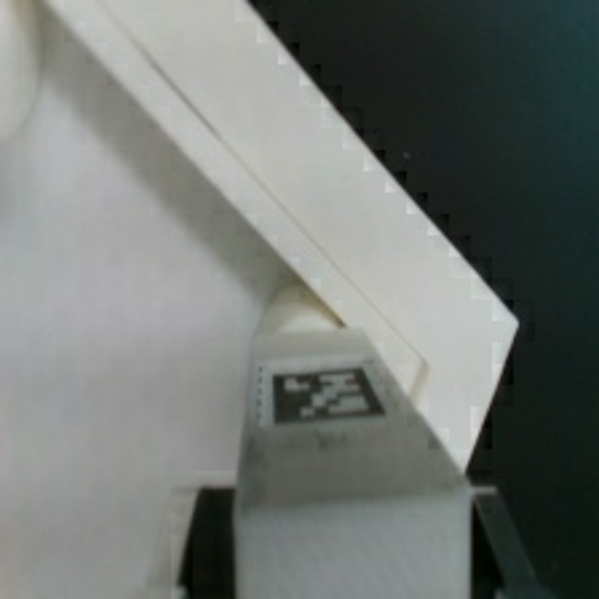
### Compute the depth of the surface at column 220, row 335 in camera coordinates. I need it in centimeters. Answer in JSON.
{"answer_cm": 14.2}

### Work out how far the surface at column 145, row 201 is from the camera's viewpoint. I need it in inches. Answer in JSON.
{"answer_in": 5.4}

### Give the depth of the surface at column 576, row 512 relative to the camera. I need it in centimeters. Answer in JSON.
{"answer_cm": 16.5}

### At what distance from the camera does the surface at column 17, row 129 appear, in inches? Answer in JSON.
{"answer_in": 5.0}

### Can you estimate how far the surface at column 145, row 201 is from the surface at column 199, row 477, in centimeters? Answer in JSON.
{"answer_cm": 5.6}

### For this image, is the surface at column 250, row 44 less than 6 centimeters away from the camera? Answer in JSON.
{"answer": false}

